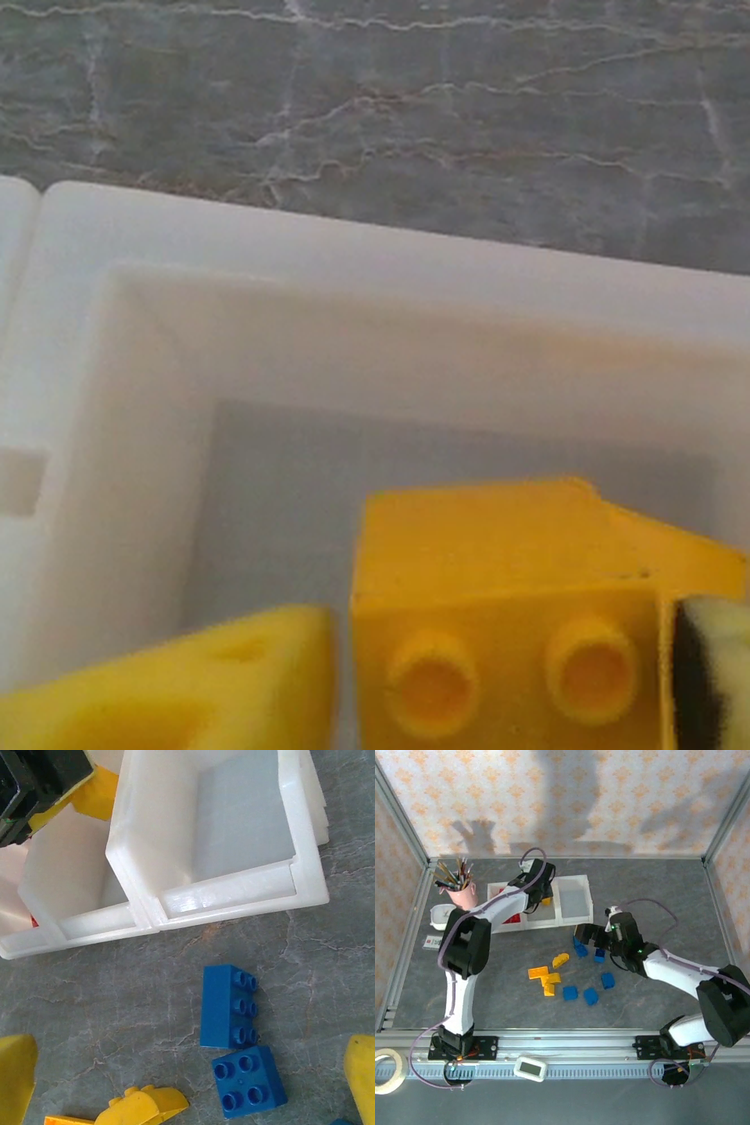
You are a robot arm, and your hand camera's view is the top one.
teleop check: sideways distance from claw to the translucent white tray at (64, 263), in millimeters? 49 to the left
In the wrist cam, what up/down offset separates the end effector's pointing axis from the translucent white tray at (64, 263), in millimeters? 34 up
